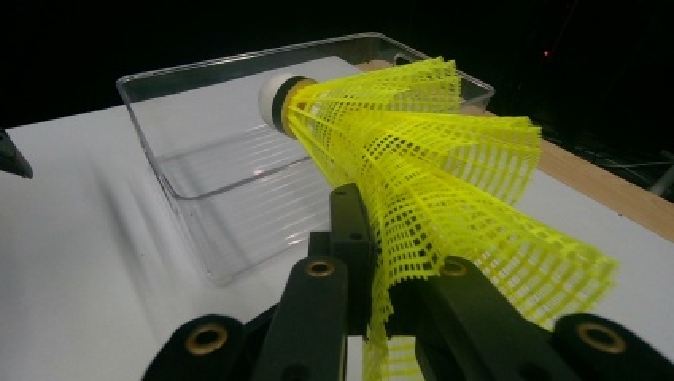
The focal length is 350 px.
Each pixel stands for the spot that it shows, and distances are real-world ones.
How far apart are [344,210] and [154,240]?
206mm

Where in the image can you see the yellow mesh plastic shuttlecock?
(429,181)

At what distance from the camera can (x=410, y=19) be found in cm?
132.9

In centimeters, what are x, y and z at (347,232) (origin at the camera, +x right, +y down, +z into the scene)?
(0.3, 1.0, 8.0)

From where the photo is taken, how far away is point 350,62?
1.234 ft

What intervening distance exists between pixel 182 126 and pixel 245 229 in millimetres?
133

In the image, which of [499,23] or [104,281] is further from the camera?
[499,23]

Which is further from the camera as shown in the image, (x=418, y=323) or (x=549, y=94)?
(x=549, y=94)

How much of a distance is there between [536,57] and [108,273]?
6.239 ft

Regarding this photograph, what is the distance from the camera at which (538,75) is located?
1635 mm

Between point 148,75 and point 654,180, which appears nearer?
point 148,75

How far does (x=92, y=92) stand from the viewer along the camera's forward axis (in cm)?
57.7

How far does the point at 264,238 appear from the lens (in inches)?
9.87

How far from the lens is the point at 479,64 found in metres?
1.347

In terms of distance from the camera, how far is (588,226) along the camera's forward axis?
0.933 feet

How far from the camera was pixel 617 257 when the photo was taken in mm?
261

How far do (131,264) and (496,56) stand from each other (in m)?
1.427

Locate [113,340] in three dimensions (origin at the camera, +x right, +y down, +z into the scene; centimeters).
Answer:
(-12.5, 8.4, 19.2)
